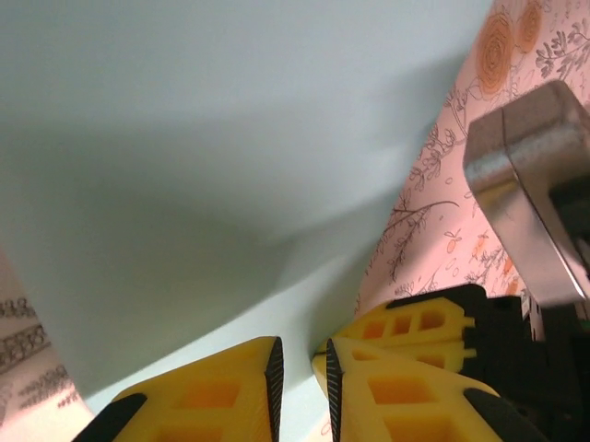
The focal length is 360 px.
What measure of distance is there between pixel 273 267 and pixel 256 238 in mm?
14

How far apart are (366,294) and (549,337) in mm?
75

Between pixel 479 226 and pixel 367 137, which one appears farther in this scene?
pixel 479 226

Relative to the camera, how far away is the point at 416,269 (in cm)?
18.6

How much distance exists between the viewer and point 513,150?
0.071 meters

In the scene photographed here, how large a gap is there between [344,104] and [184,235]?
2.76 inches

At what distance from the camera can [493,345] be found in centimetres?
10.6

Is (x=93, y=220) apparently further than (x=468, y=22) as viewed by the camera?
No

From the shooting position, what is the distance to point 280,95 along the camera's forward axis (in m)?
0.108

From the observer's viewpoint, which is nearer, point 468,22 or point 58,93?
point 58,93

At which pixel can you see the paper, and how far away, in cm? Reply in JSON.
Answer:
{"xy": [230, 166], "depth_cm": 10.3}

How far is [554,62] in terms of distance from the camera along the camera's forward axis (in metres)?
0.234

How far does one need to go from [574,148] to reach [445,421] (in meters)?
0.052

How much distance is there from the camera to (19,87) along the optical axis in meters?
0.069

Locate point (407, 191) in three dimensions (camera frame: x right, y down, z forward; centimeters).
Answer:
(5.0, -1.4, 16.4)

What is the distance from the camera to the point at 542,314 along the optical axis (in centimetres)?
10.7

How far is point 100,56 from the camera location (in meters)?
0.076

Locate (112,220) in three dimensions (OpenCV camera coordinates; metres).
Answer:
(-0.045, 0.000, 0.086)
